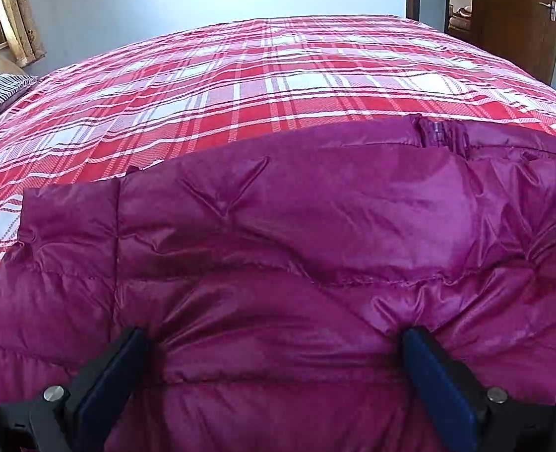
<question>What's the z-distance of the plaid bed at (271, 97) from the camera? Give it in mm. Digits only.</question>
<answer>298</answer>
<question>How far does the point at (249, 13) lie from the point of view of this shot? Give it in mm. Digits only.</question>
<answer>1603</answer>
<question>Can you tell me whether the point at (237, 434) or the point at (107, 313) is closer to the camera?</question>
<answer>point at (237, 434)</answer>
<question>In this photo, does the point at (257, 315) lie less than 160 millimeters from the point the shot was taken from? True or false?</question>
<answer>True</answer>
